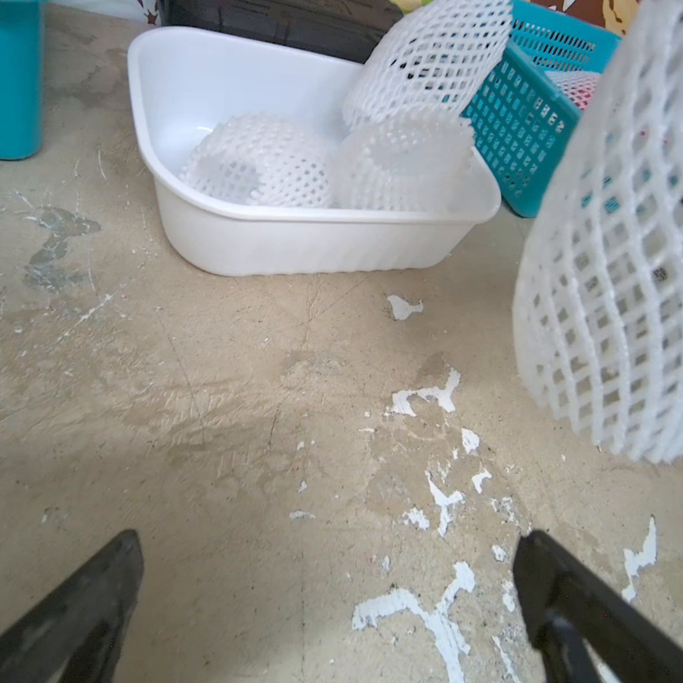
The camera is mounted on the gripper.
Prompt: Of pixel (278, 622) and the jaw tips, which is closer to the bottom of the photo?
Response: Pixel (278, 622).

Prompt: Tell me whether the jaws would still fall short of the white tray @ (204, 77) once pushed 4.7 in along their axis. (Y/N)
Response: Y.

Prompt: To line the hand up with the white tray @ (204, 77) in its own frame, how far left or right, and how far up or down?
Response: Left: 91 mm, then up: 120 mm.

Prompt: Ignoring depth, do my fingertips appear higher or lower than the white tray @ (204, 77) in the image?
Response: Lower.

